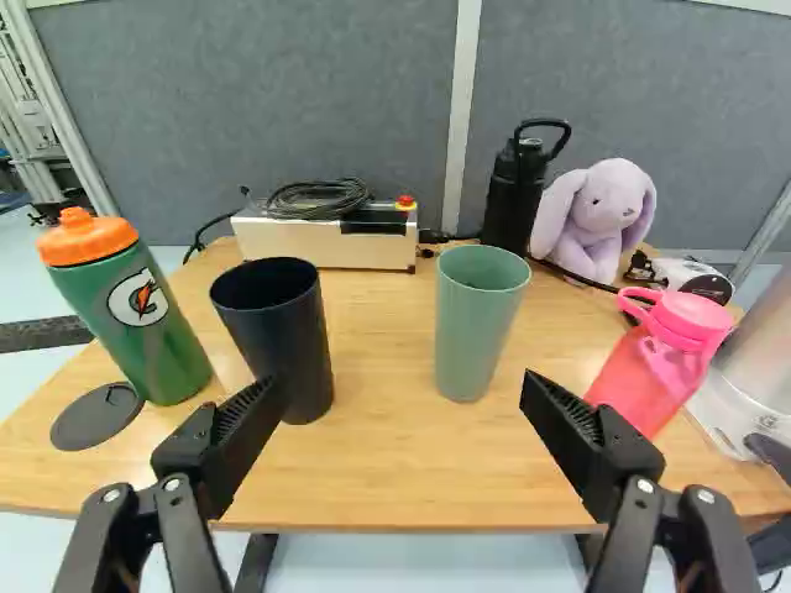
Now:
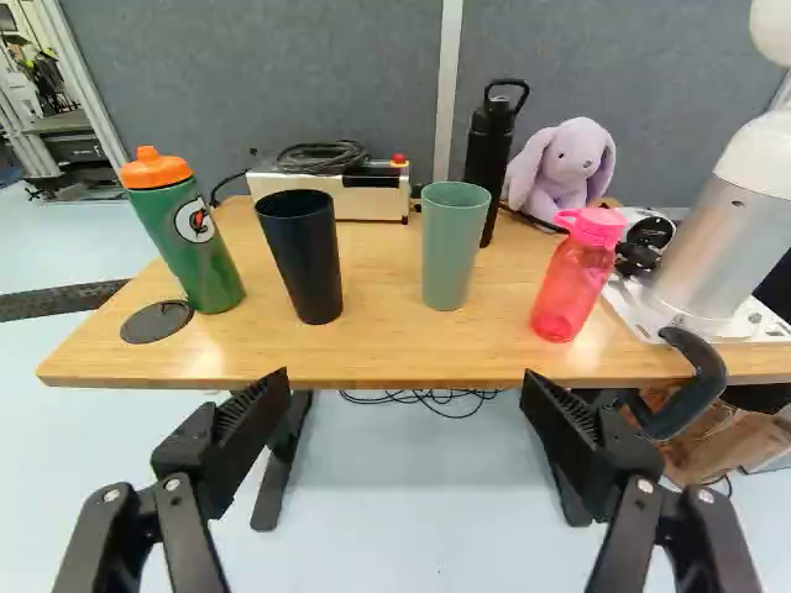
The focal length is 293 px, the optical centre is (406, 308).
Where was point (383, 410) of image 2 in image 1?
hidden
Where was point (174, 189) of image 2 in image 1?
[110, 262]
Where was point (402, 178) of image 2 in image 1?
[409, 224]
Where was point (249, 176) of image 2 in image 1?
[234, 221]
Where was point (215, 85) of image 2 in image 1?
[204, 120]
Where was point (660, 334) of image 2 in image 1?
[747, 443]
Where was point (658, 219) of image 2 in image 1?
[714, 277]
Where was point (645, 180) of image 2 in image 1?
[679, 221]
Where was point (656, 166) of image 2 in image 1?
[691, 205]
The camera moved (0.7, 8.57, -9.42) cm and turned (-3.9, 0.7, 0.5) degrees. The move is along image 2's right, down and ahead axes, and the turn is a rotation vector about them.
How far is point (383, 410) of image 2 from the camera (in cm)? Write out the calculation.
In image 1: hidden, so can't triangulate
Estimated depth ~ 103.8 cm
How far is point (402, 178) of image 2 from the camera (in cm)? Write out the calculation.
In image 1: (409, 224)
Lens distortion: small
With the camera's turn undone = (409, 224) rotated by (3.9, -0.7, -0.5) degrees = (405, 202)
Shift in y = 202 - 178 = 24 px
Pixels from centre = 202 - 308 = -106 px
Depth = (focal length * move down - pixels from centre * move ahead) / shift = (293 * 8.57 - (-106) * (-9.42)) / 24 = (2511.01 - 998.52) / 24 = 1512.49 / 24 = 63.0 cm
